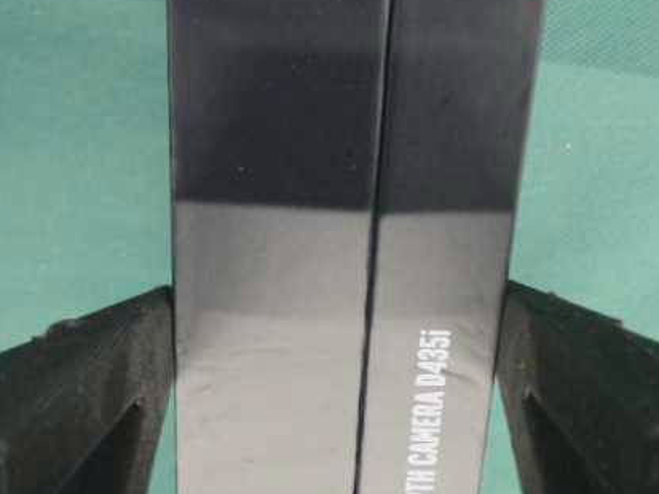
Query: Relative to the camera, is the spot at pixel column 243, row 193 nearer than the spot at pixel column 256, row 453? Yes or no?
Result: Yes.
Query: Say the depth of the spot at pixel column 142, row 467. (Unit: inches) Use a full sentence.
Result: Looking through the camera, the spot at pixel column 142, row 467 is about 5.5 inches away.
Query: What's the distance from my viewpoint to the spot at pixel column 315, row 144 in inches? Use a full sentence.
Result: The range from the camera to the spot at pixel column 315, row 144 is 5.4 inches.
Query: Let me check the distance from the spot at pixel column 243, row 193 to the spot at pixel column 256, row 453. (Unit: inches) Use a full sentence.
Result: The vector from the spot at pixel column 243, row 193 to the spot at pixel column 256, row 453 has a length of 1.8 inches.
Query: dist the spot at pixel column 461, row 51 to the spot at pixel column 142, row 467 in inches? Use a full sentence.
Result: The spot at pixel column 461, row 51 and the spot at pixel column 142, row 467 sit about 2.7 inches from each other.
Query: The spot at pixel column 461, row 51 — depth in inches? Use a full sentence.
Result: The image puts the spot at pixel column 461, row 51 at a depth of 5.2 inches.
